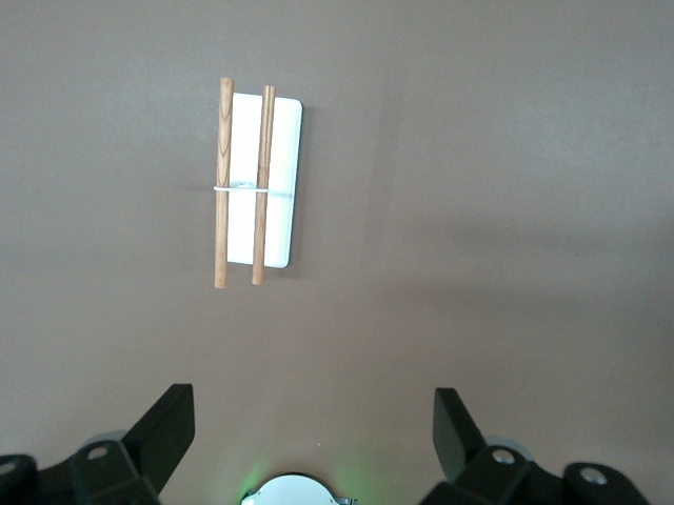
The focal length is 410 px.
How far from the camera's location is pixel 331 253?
61.5 cm

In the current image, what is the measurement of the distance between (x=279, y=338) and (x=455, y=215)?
12.99 inches

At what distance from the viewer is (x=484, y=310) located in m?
0.627

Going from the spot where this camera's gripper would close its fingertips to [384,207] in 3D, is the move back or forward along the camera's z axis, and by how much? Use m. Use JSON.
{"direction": "forward", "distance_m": 0.433}

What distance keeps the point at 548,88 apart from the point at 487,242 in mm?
225

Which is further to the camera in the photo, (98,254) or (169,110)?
(98,254)

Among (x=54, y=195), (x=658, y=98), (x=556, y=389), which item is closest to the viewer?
(x=658, y=98)

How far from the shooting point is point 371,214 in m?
0.600

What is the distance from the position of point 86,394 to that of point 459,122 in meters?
0.734

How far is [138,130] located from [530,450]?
796 millimetres

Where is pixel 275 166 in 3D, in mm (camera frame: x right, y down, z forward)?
(-92, -128, 577)

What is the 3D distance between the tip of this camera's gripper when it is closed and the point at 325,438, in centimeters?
57.4

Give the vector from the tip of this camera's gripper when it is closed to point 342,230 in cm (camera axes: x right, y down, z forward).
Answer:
(1.4, -10.1, 44.3)

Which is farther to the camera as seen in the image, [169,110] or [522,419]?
[522,419]

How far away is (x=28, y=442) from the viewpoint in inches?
27.69

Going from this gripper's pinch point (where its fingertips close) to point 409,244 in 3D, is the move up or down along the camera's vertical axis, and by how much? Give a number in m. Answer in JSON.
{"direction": "up", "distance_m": 0.081}

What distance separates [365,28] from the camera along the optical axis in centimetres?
54.6

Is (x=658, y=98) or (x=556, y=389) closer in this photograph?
(x=658, y=98)

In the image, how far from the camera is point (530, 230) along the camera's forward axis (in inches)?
23.55

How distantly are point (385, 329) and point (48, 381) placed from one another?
0.568 metres

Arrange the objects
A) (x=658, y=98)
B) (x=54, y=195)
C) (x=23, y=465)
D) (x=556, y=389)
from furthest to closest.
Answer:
1. (x=556, y=389)
2. (x=54, y=195)
3. (x=658, y=98)
4. (x=23, y=465)

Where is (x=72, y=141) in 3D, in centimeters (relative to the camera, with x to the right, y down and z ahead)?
(-39.1, -16.9, 59.0)

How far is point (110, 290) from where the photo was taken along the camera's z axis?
2.095 feet

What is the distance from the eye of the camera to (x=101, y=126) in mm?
584

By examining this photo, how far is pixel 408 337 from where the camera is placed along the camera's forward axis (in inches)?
25.20

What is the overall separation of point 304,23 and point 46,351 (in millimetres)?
652

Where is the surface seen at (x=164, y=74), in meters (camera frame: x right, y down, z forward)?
(-0.245, -0.256, 0.566)
